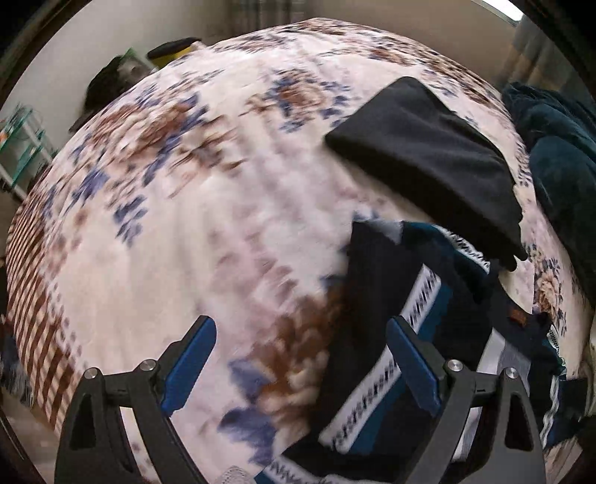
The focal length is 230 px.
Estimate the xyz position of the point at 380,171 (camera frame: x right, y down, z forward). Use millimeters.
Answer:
(73, -75, 192)

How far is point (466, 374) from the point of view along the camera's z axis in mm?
56

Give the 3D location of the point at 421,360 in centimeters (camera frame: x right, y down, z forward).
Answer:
(4.6, 4.1, 7.1)

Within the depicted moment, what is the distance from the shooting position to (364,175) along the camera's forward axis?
0.198 m

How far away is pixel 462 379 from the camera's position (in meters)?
0.054

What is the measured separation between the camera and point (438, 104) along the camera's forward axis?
8.88 inches

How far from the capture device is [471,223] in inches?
6.56

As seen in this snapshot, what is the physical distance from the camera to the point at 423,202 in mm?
184

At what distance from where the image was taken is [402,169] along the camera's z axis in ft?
0.598

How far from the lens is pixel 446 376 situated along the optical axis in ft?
0.195

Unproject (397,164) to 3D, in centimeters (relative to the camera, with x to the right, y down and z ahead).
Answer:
(8.7, -8.1, 18.3)

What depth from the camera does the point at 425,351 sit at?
75 millimetres
